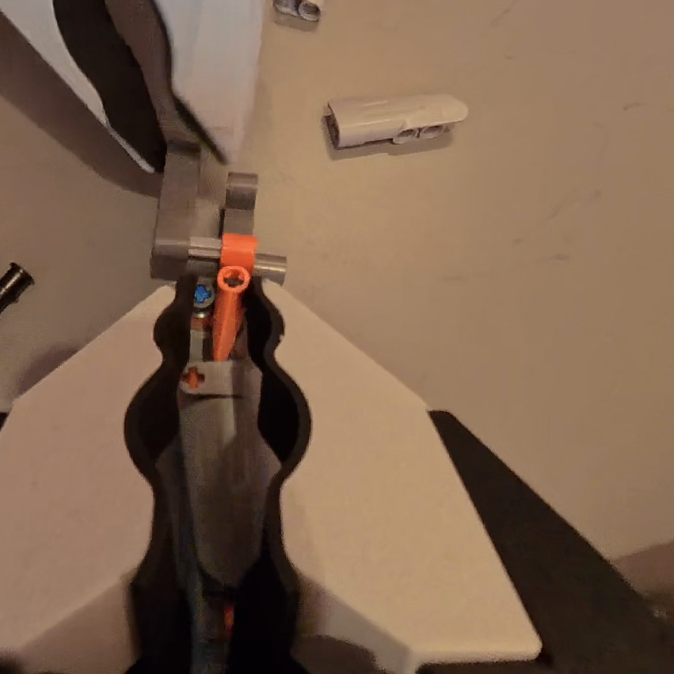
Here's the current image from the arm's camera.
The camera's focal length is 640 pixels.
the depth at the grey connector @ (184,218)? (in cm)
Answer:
14.7 cm from the camera.
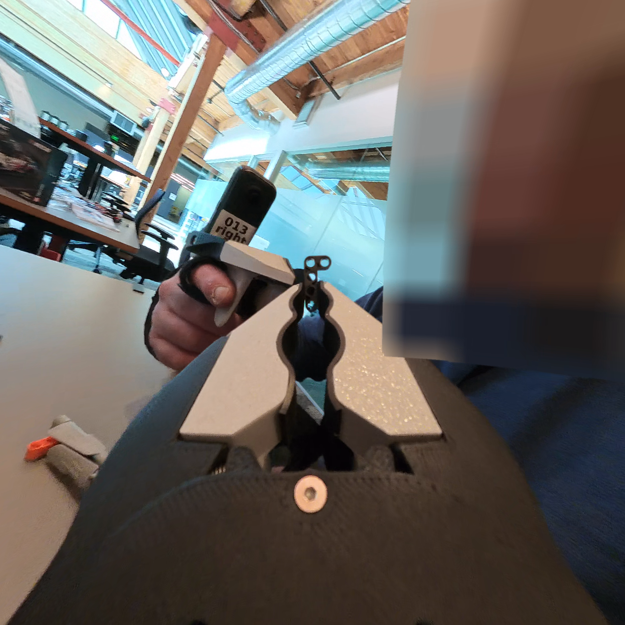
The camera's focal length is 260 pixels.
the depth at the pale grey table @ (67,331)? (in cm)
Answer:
29.7 cm from the camera.
